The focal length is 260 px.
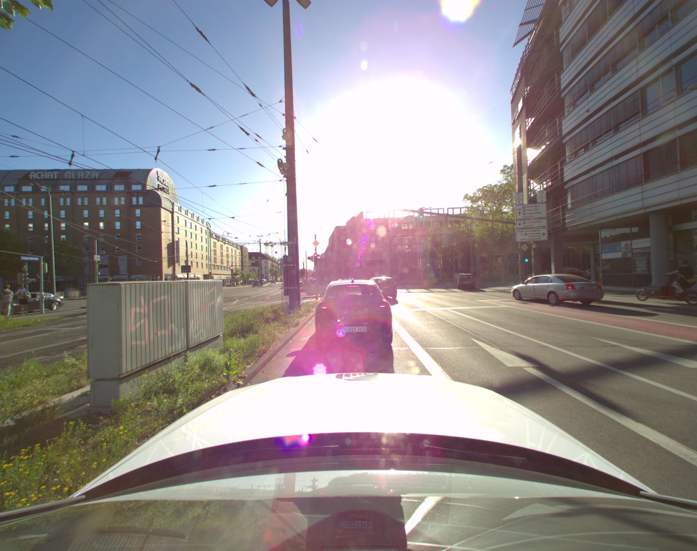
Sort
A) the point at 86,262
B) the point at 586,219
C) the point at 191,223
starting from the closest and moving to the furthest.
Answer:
the point at 586,219
the point at 86,262
the point at 191,223

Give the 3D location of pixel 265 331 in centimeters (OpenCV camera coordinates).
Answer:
(-228, 147, 678)

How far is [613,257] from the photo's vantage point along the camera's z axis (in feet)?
57.7

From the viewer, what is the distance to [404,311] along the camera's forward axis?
11.0m

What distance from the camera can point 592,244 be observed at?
26087 millimetres

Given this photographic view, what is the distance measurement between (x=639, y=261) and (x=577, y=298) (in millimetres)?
8735

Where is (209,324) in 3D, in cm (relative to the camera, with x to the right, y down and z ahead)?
(-265, 91, 480)

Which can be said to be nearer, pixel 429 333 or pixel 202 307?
pixel 202 307

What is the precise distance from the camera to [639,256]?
1567 centimetres

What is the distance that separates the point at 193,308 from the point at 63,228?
83.6 m

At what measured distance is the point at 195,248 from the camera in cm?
7870

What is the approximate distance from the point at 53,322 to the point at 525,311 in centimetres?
2109

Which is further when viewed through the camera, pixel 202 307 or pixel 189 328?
pixel 202 307

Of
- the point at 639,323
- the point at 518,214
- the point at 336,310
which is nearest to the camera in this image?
the point at 336,310

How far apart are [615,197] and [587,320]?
11.3m

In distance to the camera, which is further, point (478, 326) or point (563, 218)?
point (563, 218)

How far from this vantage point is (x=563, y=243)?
2240cm

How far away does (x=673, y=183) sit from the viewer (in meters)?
11.9

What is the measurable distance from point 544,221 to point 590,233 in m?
6.21

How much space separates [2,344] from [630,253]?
2940 centimetres

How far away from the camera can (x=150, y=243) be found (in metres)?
59.5

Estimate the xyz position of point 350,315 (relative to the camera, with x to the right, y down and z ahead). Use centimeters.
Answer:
(-6, 84, 533)

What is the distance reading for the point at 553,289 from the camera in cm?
1254
